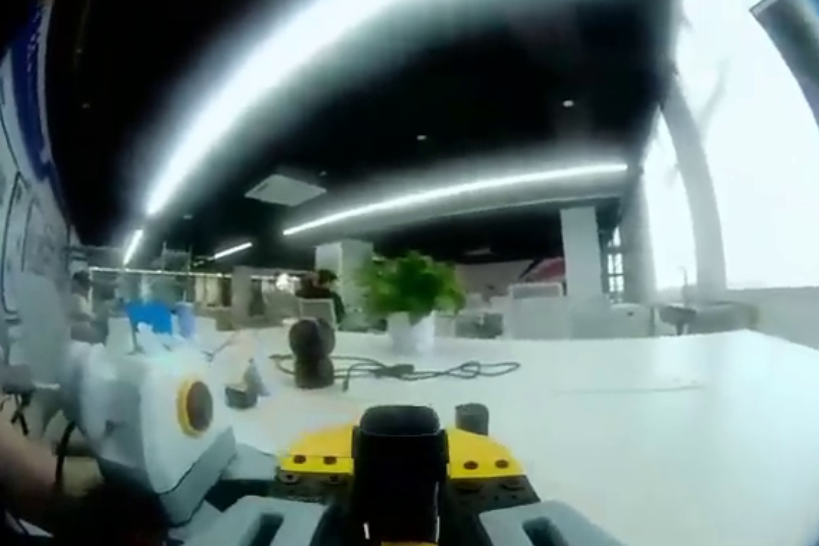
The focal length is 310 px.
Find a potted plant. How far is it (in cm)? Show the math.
Location: (413, 287)
Edge pixels: (384, 316), (451, 266)
Apparent size = sqrt((451 - 384)^2 + (316 - 266)^2) = 84 px
True size ≈ 24.9 cm
Depth = focal length * true size / apparent size = 310 * 24.9 / 84 = 91.9 cm
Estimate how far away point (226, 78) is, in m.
1.67
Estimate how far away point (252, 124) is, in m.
2.34
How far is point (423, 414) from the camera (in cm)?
10.2
